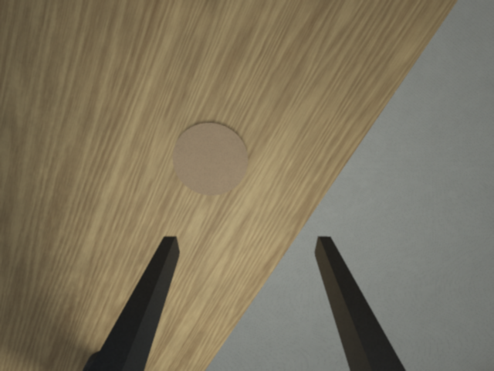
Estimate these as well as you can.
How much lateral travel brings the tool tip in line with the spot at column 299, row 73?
Right: 2.6 inches
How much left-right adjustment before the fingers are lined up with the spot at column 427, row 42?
Right: 8.8 inches
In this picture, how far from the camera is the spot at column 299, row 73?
Around 11.5 inches
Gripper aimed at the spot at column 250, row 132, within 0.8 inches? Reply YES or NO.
YES
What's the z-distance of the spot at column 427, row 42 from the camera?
Around 11.4 inches
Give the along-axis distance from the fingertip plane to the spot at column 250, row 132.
Around 8.4 inches
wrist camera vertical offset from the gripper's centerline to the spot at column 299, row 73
Up: 2.5 inches
